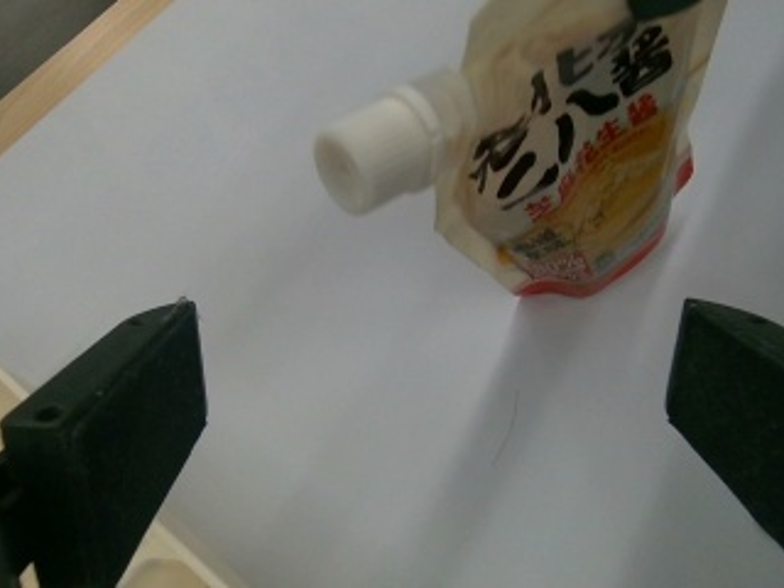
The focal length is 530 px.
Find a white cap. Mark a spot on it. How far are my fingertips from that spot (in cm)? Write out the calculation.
Where the fingertips would meet: at (422, 329), depth ≈ 11.4 cm
White cap: at (378, 150), depth ≈ 9.2 cm
Ahead = object depth - fingertip depth = 9.2 - 11.4 = -2.2 cm
Right of the fingertips ≈ -0.9 cm
Down from the fingertips ≈ -3.2 cm
Distance = sqrt(ahead^2 + right^2 + down^2) = sqrt((-2.2)^2 + (-0.9)^2 + (-3.2)^2) = 4.0 cm
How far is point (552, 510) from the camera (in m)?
0.19
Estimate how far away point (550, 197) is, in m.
0.15
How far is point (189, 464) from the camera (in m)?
0.22
